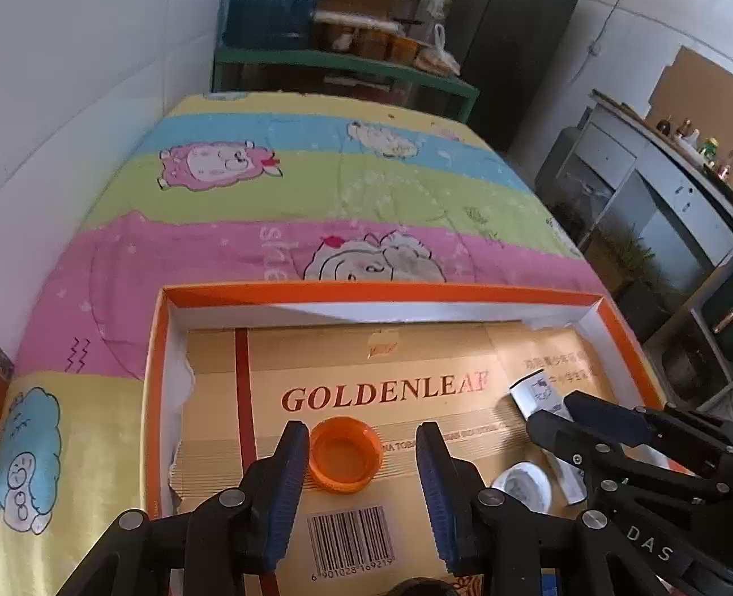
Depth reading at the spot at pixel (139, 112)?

Roughly 0.312 m

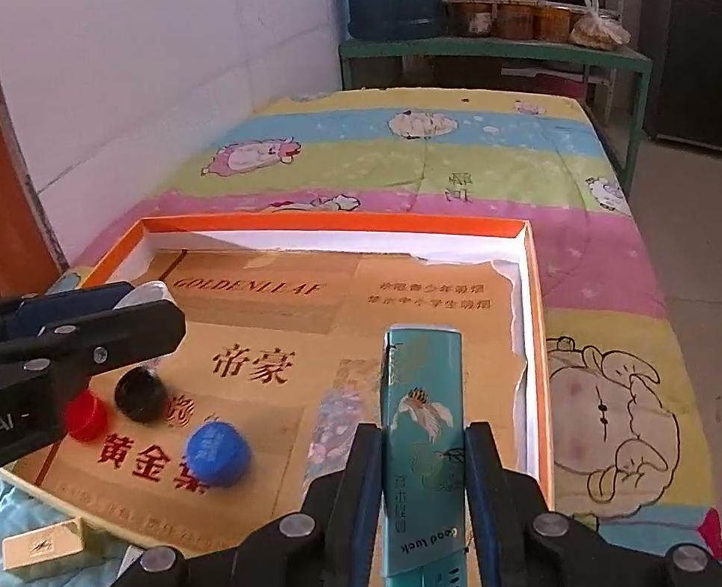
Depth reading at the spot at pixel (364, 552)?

Roughly 0.079 m

